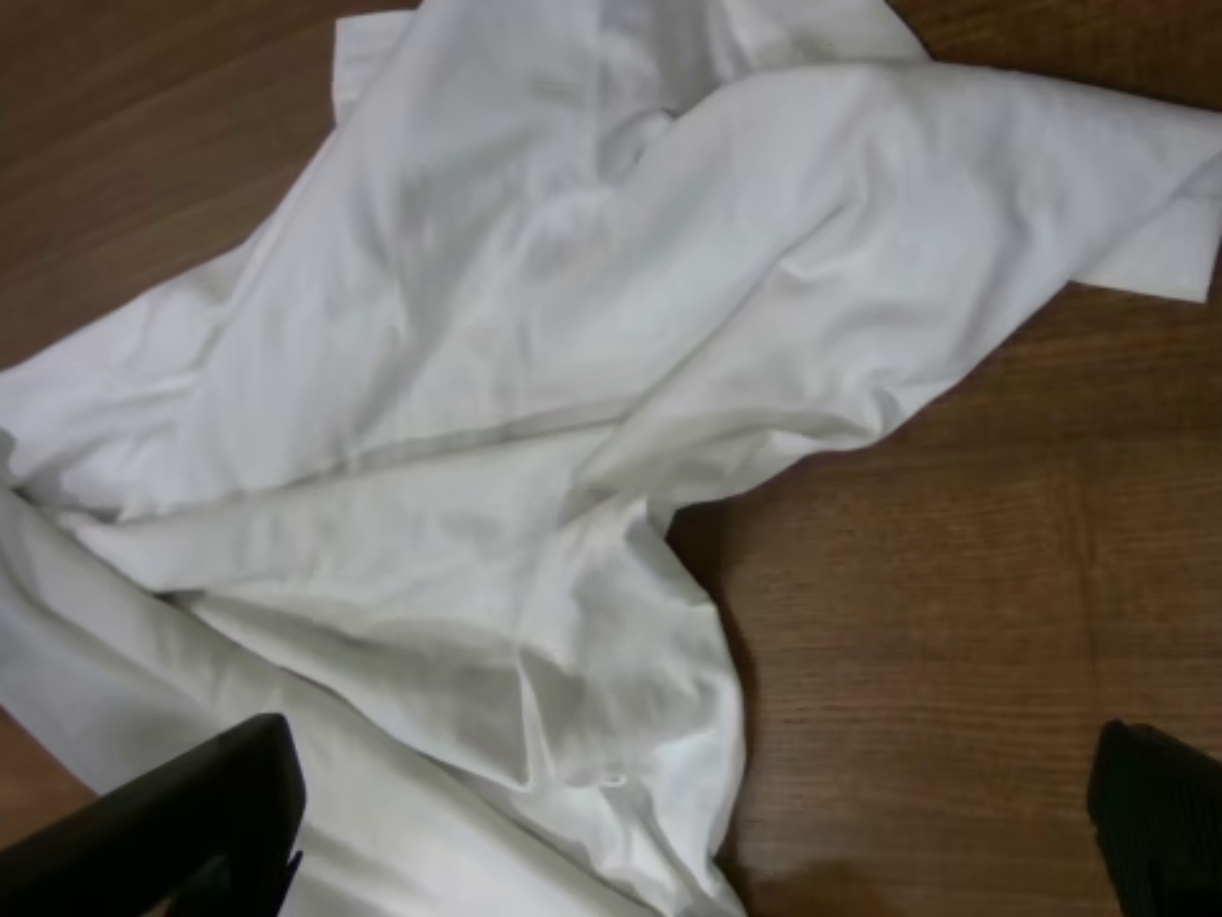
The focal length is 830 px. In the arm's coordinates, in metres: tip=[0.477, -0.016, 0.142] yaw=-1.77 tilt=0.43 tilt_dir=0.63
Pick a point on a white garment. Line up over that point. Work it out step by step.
White garment: at (650, 243)
Spot straight below the gripper: (884, 505)
Offset right in the picture ≈ -0.072 m
Offset up in the picture ≈ 0.075 m
Picture right, in the arm's axes = (cos(yaw), sin(yaw)) = (cos(-1.77), sin(-1.77)) = (-0.198, -0.980)
Picture up, in the arm's axes = (-sin(yaw), cos(yaw)) = (0.980, -0.198)
Move = offset right * picture right + offset up * picture up = -0.072 * (-0.198, -0.980) + 0.075 * (0.980, -0.198) = (0.088, 0.056) m
New position = tip + move = (0.477, -0.016) + (0.088, 0.056) = (0.565, 0.040) m
Length of the move = sqrt(0.088^2 + 0.056^2) = 0.104 m
Lined up already (within 0.02 m)? 0.104 >= 0.02, so no
